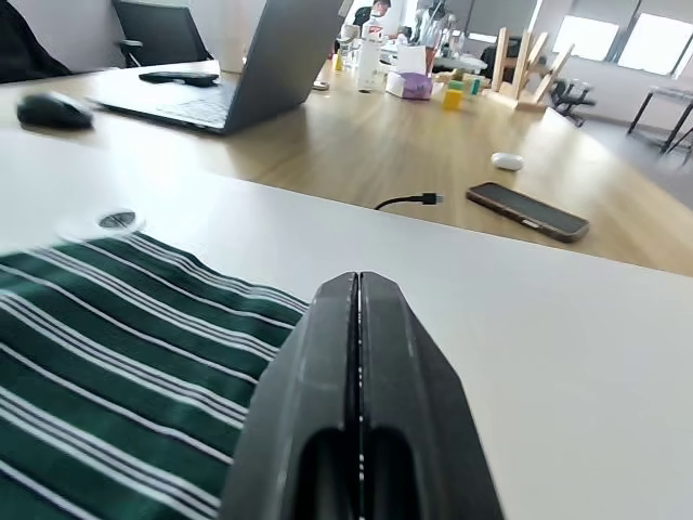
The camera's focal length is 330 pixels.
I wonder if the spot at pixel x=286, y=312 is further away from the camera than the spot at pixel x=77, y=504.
yes
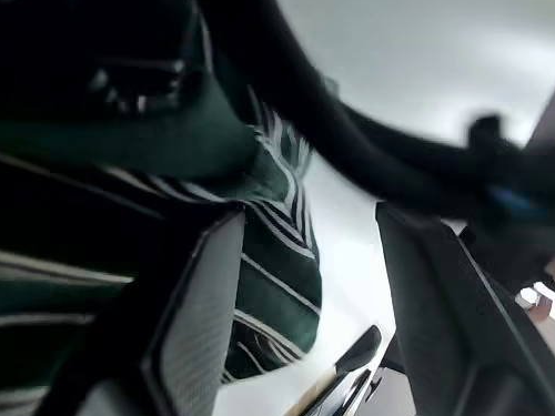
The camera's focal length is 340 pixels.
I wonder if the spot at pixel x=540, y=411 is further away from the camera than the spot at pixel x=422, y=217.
no
